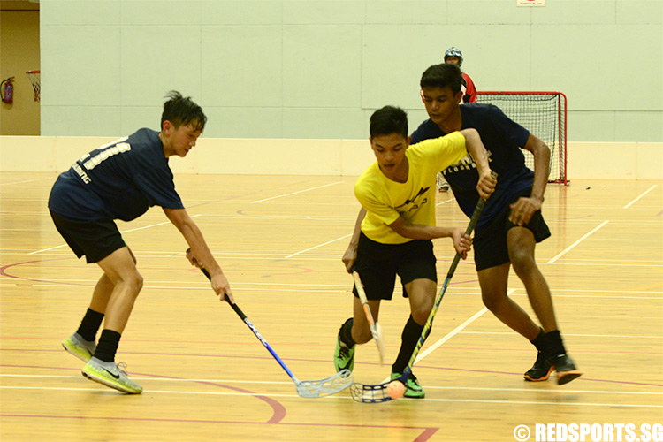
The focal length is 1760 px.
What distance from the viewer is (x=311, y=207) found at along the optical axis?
2573cm

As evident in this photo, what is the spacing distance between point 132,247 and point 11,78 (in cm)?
3365

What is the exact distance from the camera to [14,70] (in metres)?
50.4

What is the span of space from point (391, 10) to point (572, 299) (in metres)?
25.9

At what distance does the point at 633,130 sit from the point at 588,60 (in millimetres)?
1751

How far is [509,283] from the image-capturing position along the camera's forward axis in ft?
45.6

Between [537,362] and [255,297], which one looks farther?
[255,297]

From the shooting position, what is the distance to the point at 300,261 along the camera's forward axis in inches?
638

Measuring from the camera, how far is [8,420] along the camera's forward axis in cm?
718

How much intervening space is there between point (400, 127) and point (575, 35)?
30.1 m

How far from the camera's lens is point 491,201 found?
860 centimetres

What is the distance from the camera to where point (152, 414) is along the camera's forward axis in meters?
7.41

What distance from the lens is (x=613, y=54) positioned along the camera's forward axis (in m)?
36.9

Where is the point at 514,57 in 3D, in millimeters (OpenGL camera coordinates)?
(3906, 3492, -37416)

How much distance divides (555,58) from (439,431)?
1212 inches

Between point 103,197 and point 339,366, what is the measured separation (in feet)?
4.63

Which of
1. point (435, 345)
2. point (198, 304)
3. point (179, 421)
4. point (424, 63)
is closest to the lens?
point (179, 421)

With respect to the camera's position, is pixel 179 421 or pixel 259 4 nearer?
pixel 179 421

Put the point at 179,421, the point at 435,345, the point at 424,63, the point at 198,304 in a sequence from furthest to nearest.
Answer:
the point at 424,63, the point at 198,304, the point at 435,345, the point at 179,421

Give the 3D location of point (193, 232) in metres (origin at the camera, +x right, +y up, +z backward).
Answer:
(-0.64, -0.05, -8.17)

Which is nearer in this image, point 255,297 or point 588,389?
point 588,389

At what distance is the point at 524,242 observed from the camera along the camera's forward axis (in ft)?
27.1

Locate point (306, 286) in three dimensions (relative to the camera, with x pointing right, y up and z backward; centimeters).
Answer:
(-20, -51, -1361)
